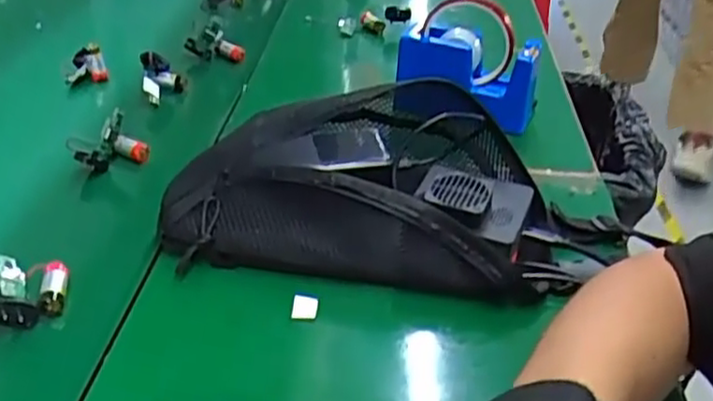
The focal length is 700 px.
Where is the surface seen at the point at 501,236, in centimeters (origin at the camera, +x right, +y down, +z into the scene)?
(9.4, 2.3, 45.0)

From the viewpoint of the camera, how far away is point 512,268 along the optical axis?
1.485 feet

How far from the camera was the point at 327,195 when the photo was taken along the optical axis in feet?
1.525

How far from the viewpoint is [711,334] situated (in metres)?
0.319

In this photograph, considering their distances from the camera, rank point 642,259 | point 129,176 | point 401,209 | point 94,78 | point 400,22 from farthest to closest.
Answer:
1. point 400,22
2. point 94,78
3. point 129,176
4. point 401,209
5. point 642,259

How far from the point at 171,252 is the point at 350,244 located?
0.130 m

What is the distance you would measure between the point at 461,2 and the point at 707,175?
5.258ft

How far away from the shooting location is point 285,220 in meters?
0.472

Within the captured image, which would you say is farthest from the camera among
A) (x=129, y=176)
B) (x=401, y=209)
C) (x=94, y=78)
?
(x=94, y=78)

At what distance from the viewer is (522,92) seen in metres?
0.672

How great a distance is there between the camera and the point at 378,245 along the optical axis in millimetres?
462

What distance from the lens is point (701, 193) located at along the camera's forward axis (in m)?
1.966

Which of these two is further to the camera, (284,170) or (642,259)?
(284,170)

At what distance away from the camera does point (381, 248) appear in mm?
462

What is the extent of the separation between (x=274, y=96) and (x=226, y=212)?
420 mm

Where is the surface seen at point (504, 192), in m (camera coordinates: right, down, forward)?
(0.103, -0.006, 0.485)

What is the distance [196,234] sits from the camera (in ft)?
1.593

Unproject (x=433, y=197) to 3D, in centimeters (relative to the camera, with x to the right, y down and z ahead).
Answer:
(5.1, -0.2, 45.9)

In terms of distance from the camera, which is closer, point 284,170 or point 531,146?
point 284,170

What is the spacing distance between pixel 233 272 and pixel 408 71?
0.287 metres

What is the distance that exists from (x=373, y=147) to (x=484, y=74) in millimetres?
181

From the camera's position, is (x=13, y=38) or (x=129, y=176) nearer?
(x=129, y=176)

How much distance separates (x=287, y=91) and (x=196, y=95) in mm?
118
